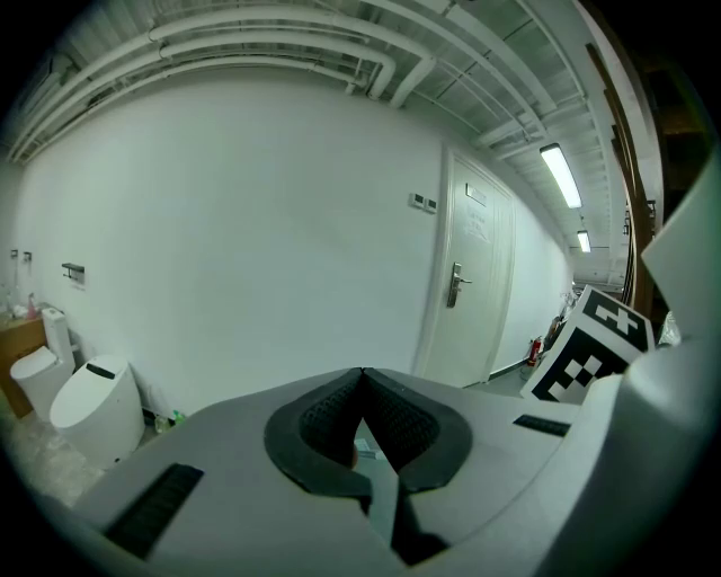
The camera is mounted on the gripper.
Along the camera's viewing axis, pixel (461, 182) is 1.29 meters out.
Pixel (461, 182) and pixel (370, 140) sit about 0.92 meters from each other.
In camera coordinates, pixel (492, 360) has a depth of 1.66 meters.
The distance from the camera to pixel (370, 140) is 0.99 meters.
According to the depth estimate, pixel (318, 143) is 0.89 meters from the camera.
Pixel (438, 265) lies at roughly 1.26 meters from the camera.
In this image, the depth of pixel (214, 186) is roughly 0.73 meters.
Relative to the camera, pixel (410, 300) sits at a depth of 1.21 meters.
